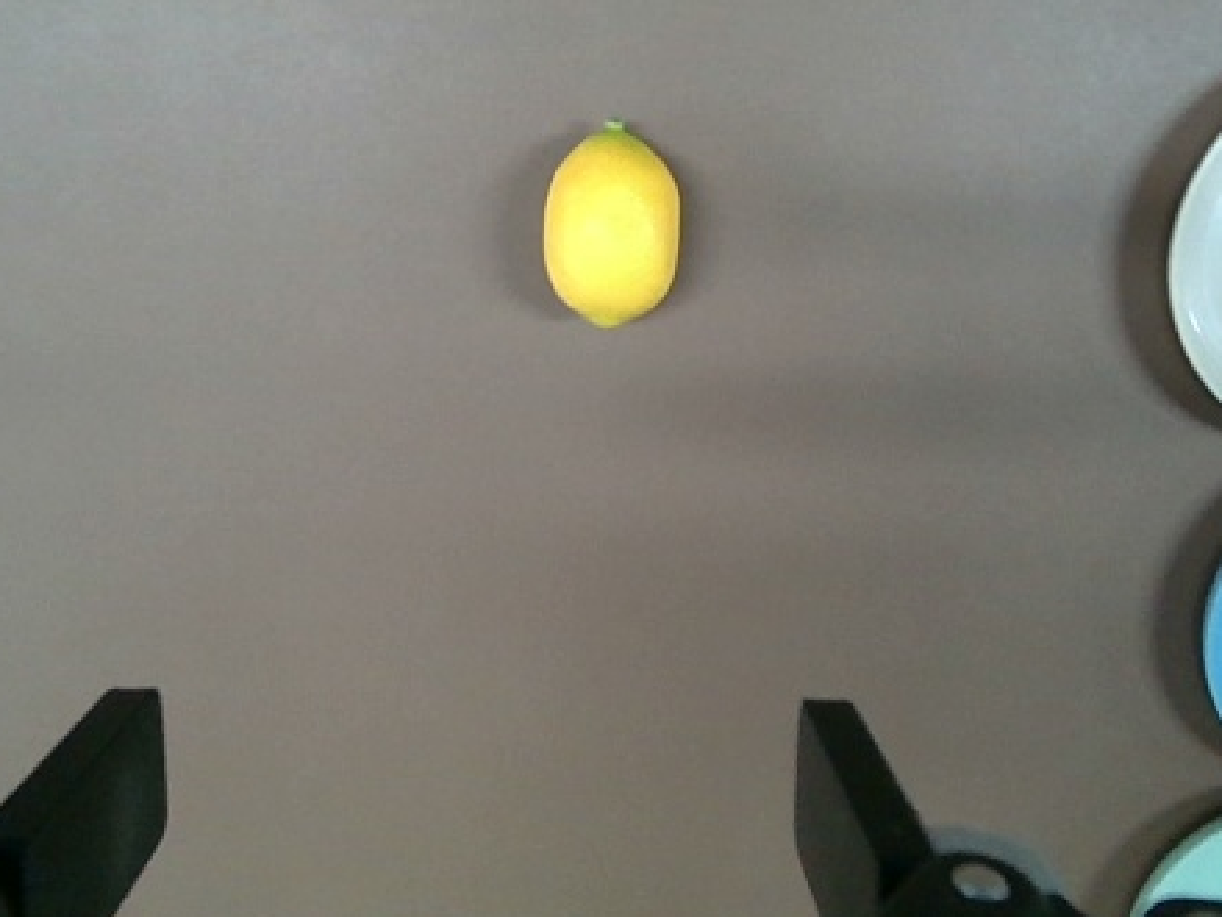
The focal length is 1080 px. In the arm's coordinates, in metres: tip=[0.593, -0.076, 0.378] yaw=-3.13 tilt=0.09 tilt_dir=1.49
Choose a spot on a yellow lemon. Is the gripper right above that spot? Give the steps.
Yellow lemon: pixel (612, 226)
Spot straight below the gripper: (535, 333)
Offset right in the image: about 0.036 m
Offset up in the image: about 0.057 m
Image right, in the arm's axes = (cos(yaw), sin(yaw)) = (cos(-3.13), sin(-3.13)) = (-1.000, -0.012)
Image up, in the arm's axes = (-sin(yaw), cos(yaw)) = (0.012, -1.000)
Move = offset right * image right + offset up * image up = 0.036 * (-1.000, -0.012) + 0.057 * (0.012, -1.000) = (-0.035, -0.057) m
Target = tip + move = (0.593, -0.076) + (-0.035, -0.057) = (0.558, -0.133) m
Length of the move = sqrt((-0.035)^2 + (-0.057)^2) = 0.067 m
Lined up (within 0.02 m)? 0.067 >= 0.02, so no
